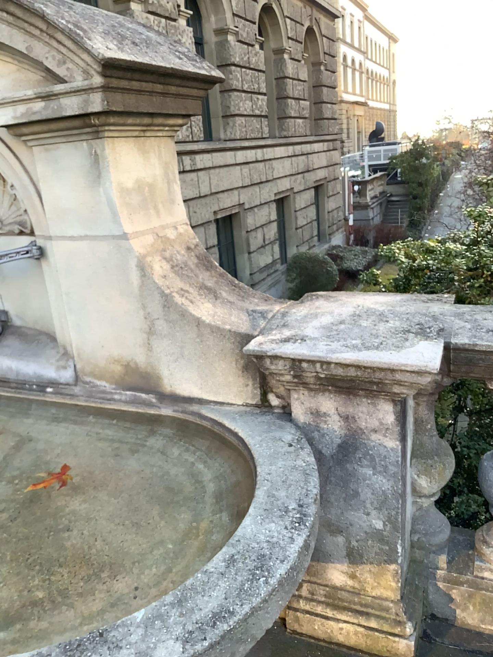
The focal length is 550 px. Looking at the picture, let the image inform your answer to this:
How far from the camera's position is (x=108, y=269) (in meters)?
1.83

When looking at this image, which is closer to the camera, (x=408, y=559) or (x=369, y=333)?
(x=369, y=333)

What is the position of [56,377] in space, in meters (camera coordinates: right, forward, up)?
(-0.72, 2.08, -0.21)

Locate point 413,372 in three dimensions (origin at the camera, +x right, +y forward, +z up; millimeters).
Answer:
(434, 1418, -131)

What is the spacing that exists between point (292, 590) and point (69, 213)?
1319 millimetres

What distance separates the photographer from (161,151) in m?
1.93

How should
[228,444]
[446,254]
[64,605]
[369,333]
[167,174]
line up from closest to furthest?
[64,605]
[369,333]
[228,444]
[167,174]
[446,254]

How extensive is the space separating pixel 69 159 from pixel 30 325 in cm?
80

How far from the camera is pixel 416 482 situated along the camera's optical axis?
1.80m

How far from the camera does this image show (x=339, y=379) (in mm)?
1520

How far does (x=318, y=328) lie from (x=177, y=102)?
0.89 metres

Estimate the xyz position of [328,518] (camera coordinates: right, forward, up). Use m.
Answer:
(0.27, 1.75, -0.63)

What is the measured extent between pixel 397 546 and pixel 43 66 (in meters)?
1.87

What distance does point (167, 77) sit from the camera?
1.70 metres

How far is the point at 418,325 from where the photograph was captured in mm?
1583

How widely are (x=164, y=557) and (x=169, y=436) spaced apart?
76 centimetres

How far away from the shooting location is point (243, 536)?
47.0 inches

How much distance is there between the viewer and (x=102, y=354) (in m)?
1.97

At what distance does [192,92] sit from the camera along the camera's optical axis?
6.14 feet

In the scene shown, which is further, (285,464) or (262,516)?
(285,464)

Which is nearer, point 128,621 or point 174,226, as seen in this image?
point 128,621

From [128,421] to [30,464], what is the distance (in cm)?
57

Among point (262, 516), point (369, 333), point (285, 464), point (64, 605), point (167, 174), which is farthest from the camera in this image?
point (167, 174)
